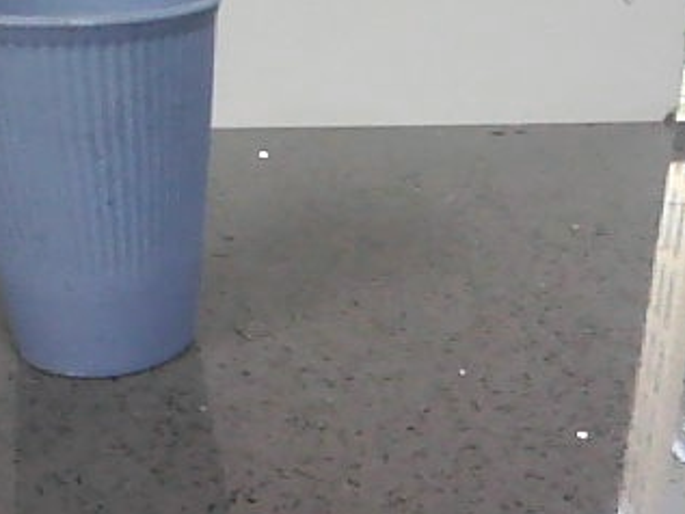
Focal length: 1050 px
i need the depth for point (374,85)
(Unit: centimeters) 56.5 centimeters
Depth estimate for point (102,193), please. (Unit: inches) 11.2 inches
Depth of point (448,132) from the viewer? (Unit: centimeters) 56.1 centimeters
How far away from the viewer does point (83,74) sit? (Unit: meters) 0.267 meters
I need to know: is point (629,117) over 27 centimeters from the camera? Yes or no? yes
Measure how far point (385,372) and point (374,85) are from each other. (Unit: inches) 10.8 inches
